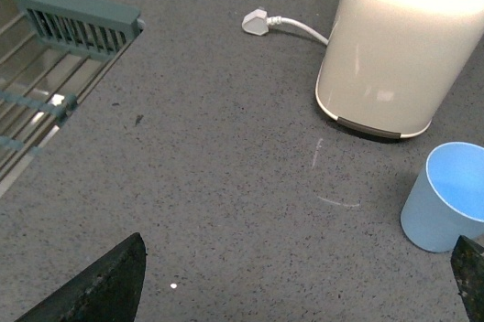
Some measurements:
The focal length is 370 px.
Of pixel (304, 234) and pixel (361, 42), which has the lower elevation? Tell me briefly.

Of pixel (304, 234) and pixel (361, 42), pixel (304, 234) is lower.

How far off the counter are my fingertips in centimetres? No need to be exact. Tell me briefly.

The tool tip's height over the counter is 21 cm.

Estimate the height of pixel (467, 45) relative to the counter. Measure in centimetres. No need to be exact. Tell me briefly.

Pixel (467, 45) is 13 cm above the counter.

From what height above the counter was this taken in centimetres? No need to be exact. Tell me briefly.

The lens's height over the counter is 30 cm.

